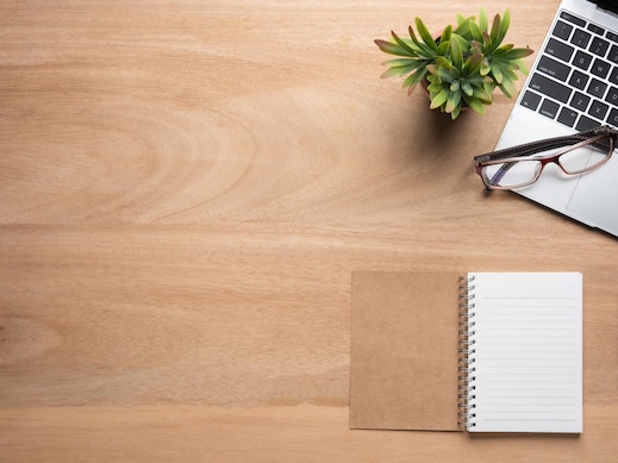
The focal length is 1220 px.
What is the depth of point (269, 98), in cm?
114.2
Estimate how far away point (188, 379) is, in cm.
112.1
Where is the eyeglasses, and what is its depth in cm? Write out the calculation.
Location: (534, 162)
Opposite edges: (478, 174), (615, 142)
Span in pixels = √((615 − 478)² + (174 − 142)²) = 141 px
True span ≈ 12.8 cm
Distance = focal length × true span ÷ span in pixels = 1220 × 12.8 ÷ 141 = 110.8 cm
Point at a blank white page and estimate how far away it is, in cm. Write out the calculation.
Location: (525, 352)
Opposite edges: (525, 273), (525, 431)
Span in pixels = 431 − 273 = 158 px
True span ≈ 14.5 cm
Distance = focal length × true span ÷ span in pixels = 1220 × 14.5 ÷ 158 = 112.0 cm
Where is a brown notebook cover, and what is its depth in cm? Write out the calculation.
Location: (407, 350)
Opposite edges: (404, 429), (405, 273)
Span in pixels = √((405 − 404)² + (429 − 273)²) = 156 px
True span ≈ 14.3 cm
Distance = focal length × true span ÷ span in pixels = 1220 × 14.3 ÷ 156 = 111.8 cm
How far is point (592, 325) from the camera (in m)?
1.11
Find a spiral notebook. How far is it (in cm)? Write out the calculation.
Location: (467, 352)
Opposite edges: (350, 350), (581, 355)
Span in pixels = √((581 − 350)² + (355 − 350)²) = 231 px
True span ≈ 21.1 cm
Distance = focal length × true span ÷ span in pixels = 1220 × 21.1 ÷ 231 = 111.4 cm
